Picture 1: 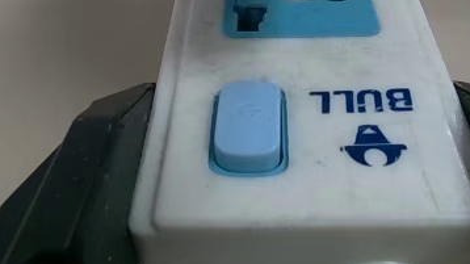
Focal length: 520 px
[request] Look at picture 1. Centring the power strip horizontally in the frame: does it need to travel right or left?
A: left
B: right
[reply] A
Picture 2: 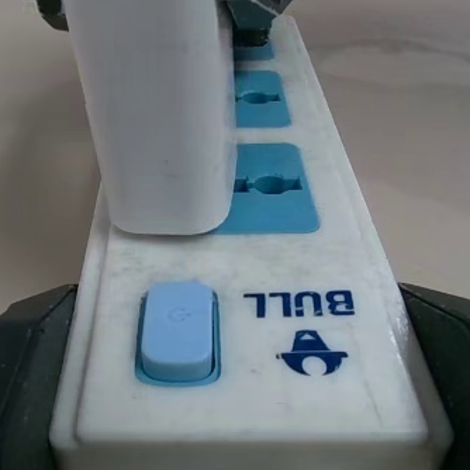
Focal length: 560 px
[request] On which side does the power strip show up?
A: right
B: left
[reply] A
